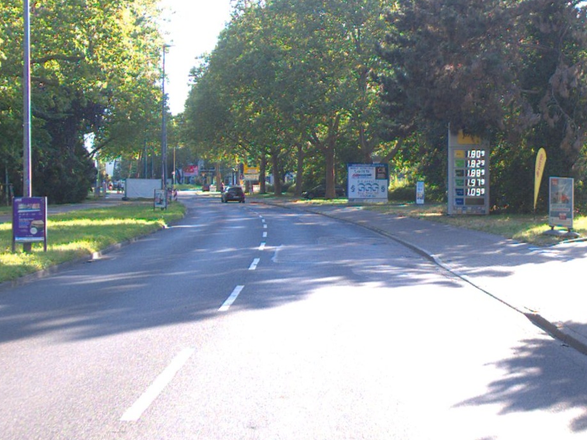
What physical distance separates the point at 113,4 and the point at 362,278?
2810 cm

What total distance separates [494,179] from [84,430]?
128 feet

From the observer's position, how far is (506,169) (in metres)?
43.5

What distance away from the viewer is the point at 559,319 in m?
11.6

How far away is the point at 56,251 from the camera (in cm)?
2197

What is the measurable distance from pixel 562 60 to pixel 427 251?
16.0 meters

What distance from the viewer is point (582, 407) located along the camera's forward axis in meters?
7.12

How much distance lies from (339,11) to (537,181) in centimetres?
4070

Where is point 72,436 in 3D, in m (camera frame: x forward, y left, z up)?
(6.26, 1.30, -1.22)

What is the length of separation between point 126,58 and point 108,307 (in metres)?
34.0

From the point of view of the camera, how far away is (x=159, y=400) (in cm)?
739

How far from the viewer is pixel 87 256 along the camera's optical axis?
903 inches

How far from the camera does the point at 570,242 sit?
25322 mm

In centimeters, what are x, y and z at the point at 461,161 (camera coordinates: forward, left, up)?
(4372, -720, 239)

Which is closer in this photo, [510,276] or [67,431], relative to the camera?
[67,431]

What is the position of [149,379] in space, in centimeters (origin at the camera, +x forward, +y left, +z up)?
(812, 111, -118)

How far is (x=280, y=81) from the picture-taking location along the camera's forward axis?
249ft

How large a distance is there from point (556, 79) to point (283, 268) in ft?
61.7

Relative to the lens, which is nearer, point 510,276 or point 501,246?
point 510,276

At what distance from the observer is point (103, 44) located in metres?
45.6

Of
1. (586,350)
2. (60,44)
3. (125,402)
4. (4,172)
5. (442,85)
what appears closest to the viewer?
(125,402)

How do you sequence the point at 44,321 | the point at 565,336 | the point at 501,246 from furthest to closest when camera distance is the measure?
the point at 501,246 > the point at 44,321 > the point at 565,336

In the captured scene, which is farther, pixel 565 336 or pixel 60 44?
pixel 60 44
